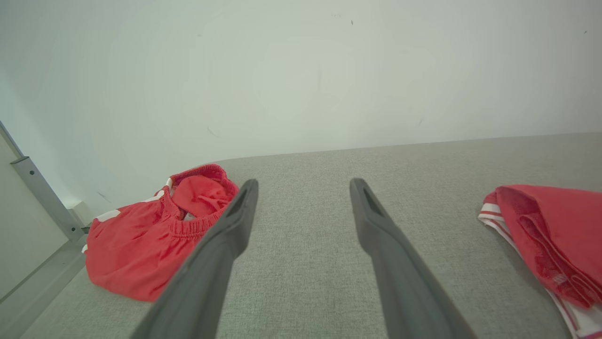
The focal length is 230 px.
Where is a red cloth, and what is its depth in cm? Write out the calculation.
Location: (143, 240)
Edges: (103, 287), (195, 168)
Size in the image = √((195 - 103)² + (287 - 168)²) = 150 px
Physical size ≈ 19.2 cm
Depth = focal length · physical size / size in the image = 230 · 19.2 / 150 = 29.4 cm
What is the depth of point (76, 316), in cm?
22.6
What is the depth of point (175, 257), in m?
0.229
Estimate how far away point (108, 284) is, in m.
0.238
